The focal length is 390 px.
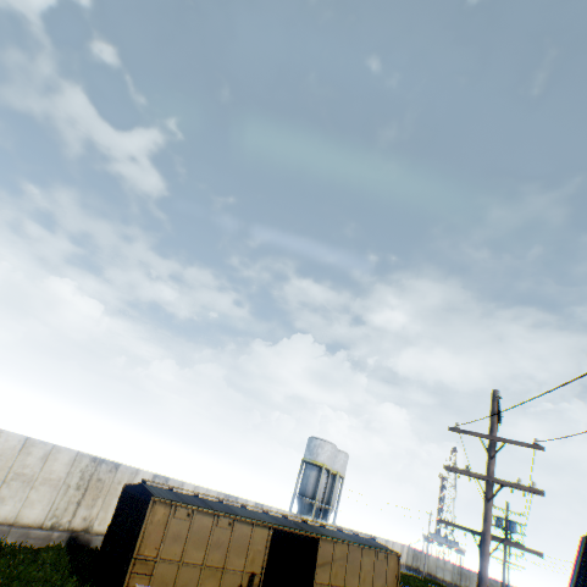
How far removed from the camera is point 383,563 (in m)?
18.4

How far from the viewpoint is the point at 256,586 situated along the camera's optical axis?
14.3 metres

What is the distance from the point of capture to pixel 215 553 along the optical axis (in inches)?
536

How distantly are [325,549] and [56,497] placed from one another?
36.9ft

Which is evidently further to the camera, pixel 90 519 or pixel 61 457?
pixel 90 519

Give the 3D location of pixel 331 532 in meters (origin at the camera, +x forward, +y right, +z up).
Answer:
(17.77, 1.56, -10.75)

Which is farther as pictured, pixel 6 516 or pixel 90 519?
pixel 90 519

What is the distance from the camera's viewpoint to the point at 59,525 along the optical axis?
15286 millimetres

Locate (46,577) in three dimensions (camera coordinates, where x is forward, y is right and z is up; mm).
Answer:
(12291, -8199, -9444)

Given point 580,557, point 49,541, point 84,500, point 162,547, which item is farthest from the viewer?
point 580,557

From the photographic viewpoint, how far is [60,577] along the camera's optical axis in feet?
41.7

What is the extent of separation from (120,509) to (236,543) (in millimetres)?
4618

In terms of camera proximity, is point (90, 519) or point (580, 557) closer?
point (90, 519)

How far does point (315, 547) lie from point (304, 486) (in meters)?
35.5

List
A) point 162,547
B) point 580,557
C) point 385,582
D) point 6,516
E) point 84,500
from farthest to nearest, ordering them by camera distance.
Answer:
point 580,557
point 385,582
point 84,500
point 6,516
point 162,547

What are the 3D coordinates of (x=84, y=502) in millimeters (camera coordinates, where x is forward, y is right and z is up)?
(16243, -9122, -9111)

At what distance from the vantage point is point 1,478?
43.7 feet

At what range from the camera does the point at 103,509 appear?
56.0ft

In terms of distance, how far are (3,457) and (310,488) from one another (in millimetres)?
45684

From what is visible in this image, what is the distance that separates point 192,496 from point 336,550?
6772mm

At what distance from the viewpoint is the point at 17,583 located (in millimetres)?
11043

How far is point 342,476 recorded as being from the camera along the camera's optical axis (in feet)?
191

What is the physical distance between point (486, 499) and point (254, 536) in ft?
27.6
